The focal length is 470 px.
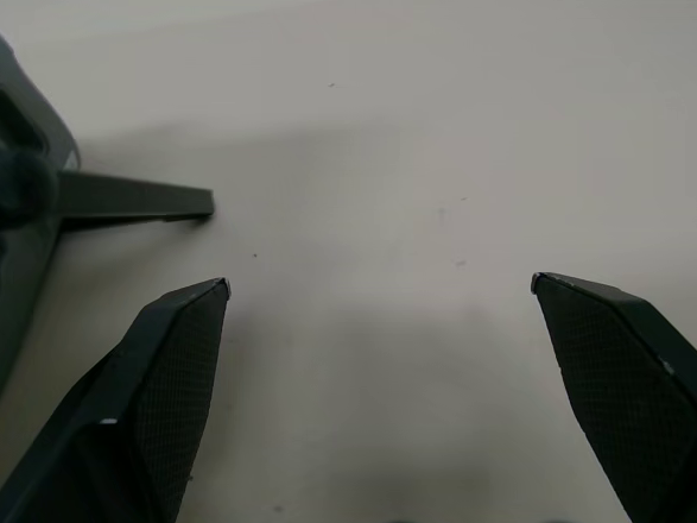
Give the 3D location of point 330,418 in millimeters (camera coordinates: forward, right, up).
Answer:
(115, -4, -38)

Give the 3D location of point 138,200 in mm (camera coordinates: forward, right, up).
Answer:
(126, -58, 17)

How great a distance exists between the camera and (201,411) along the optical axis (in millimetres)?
84

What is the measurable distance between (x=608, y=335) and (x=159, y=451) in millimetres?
72

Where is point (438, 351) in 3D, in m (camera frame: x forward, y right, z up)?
(0.128, 0.024, -0.024)

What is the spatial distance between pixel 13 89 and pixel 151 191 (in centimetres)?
4.5

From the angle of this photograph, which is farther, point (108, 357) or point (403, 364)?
point (403, 364)

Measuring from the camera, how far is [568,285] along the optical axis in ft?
0.302

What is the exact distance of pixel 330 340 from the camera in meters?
0.130

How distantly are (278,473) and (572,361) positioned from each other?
2.64 inches

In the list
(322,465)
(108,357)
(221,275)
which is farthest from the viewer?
(221,275)

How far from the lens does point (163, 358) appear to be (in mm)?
68

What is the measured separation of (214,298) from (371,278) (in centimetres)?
6.4

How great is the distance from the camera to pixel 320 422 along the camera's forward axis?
114mm

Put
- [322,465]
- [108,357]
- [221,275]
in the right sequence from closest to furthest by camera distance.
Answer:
[108,357] < [322,465] < [221,275]

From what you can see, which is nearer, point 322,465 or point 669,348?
point 669,348

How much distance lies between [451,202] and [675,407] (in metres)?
0.106

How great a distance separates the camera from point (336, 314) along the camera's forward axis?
0.135 metres

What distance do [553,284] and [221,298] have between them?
6.9 centimetres

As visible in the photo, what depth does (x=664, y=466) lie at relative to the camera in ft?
0.219

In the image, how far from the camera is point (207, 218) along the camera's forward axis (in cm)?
16.1

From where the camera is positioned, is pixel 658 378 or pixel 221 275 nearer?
pixel 658 378

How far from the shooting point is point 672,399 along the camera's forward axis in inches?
2.54
